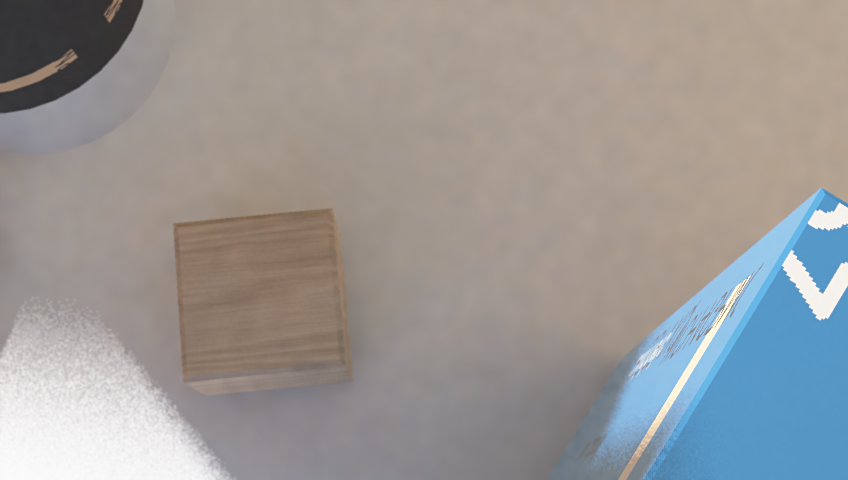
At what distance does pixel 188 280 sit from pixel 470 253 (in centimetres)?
8.2

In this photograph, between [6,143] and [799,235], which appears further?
[6,143]

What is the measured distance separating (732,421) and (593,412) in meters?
0.177

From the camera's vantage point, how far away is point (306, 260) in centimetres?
34.9

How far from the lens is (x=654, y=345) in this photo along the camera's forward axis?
0.988ft

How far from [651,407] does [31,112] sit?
19.7 cm

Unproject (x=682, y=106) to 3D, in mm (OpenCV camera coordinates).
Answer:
(72, -37, 398)

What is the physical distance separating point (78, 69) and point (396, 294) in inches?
4.06

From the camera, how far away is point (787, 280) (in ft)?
0.613

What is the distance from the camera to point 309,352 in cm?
34.5

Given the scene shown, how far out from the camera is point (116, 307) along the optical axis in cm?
38.7

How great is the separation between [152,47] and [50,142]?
38 millimetres

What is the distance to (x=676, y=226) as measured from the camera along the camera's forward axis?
39.1 centimetres

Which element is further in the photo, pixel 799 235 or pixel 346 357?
pixel 346 357

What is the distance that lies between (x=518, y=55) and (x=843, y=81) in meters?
0.091

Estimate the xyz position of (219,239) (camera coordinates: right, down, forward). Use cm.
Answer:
(-5.0, 0.0, 35.0)

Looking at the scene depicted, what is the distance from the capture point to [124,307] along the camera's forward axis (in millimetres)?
387

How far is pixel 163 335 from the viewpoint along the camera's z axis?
1.265 feet

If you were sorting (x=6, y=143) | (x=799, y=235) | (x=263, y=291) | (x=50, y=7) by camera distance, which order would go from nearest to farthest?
(x=799, y=235) < (x=50, y=7) < (x=263, y=291) < (x=6, y=143)

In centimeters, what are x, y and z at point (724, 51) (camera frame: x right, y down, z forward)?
(8.4, -5.3, 40.1)

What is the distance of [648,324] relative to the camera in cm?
38.6

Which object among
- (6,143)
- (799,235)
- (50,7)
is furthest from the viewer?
(6,143)

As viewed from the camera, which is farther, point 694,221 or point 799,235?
point 694,221
